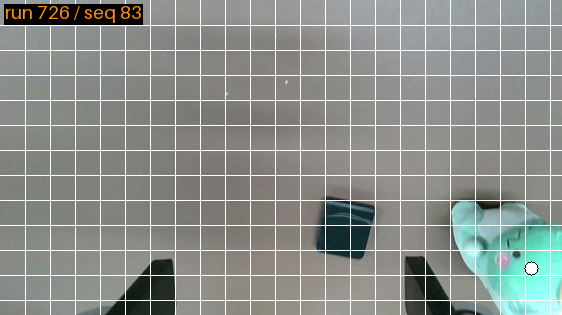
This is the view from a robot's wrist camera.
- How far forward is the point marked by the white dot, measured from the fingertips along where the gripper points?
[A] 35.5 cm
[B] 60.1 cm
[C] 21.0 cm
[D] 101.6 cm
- C
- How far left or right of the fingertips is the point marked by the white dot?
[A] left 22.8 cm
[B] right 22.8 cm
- B
